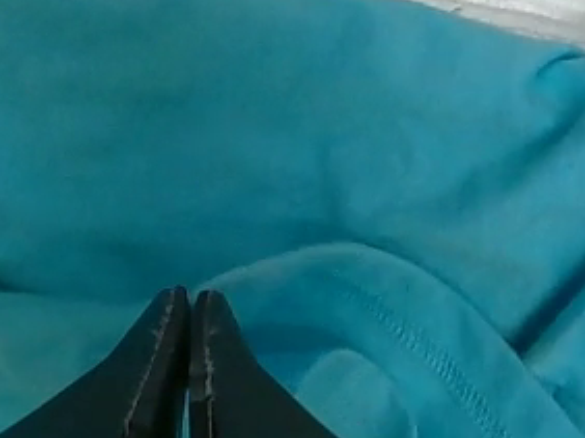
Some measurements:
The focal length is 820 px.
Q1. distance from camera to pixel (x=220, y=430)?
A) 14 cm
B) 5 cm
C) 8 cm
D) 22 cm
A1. C

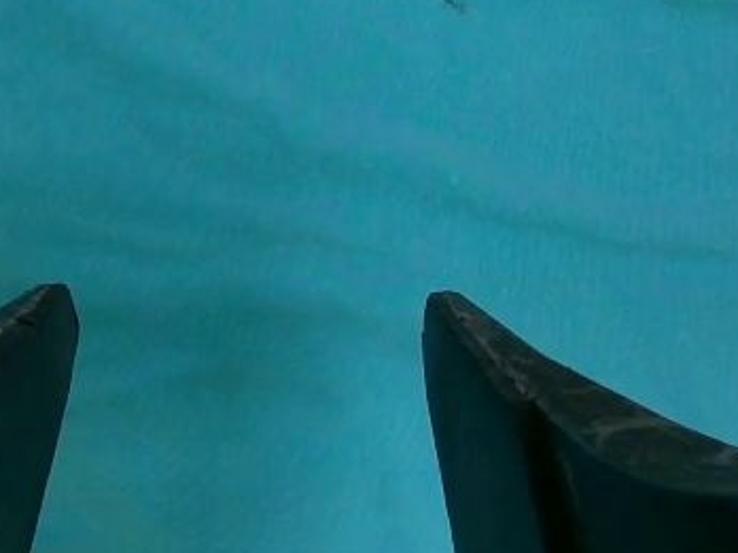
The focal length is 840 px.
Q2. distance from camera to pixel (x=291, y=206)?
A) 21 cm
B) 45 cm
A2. A

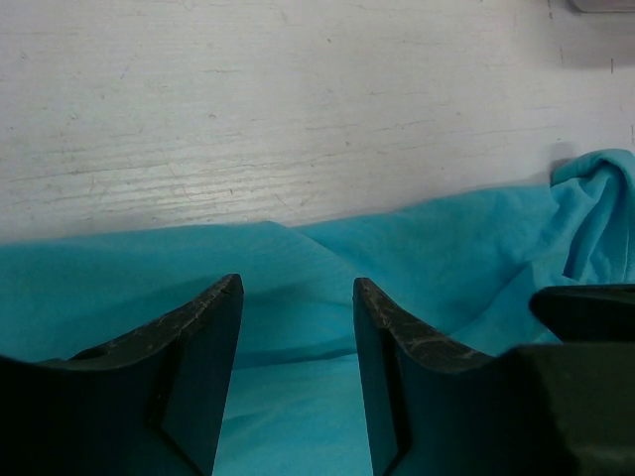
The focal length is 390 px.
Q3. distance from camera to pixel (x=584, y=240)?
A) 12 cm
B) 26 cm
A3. B

